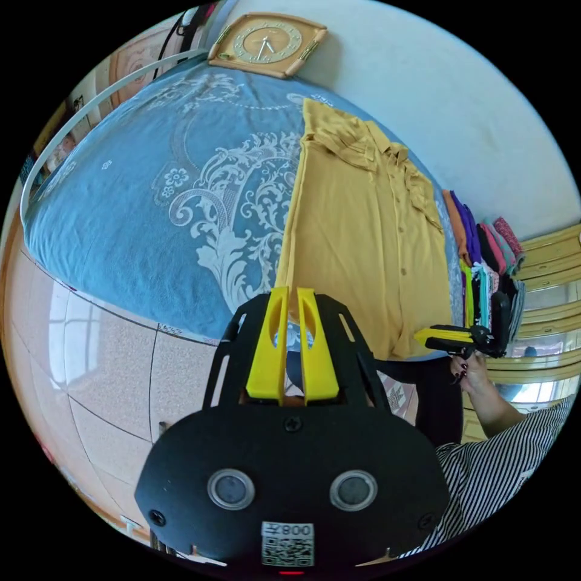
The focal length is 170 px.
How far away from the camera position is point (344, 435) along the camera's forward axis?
4.3cm

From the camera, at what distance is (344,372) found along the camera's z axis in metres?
0.068

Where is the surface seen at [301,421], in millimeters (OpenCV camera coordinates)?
(3, 42, 48)

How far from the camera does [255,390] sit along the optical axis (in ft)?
0.199

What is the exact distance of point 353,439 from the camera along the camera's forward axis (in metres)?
0.041

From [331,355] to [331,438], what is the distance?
0.038m

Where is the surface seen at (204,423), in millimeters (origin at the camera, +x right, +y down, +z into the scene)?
(-31, 44, 45)

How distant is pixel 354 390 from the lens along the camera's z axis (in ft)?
0.199

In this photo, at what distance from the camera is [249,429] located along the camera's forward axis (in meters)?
0.045

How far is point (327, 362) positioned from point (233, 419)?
46 mm

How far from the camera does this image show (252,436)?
0.141 ft

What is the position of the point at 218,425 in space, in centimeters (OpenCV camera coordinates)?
(-2.5, 4.4, 4.5)

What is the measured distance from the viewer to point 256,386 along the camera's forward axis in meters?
0.062

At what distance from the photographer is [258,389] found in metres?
0.061

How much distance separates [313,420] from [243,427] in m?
0.024
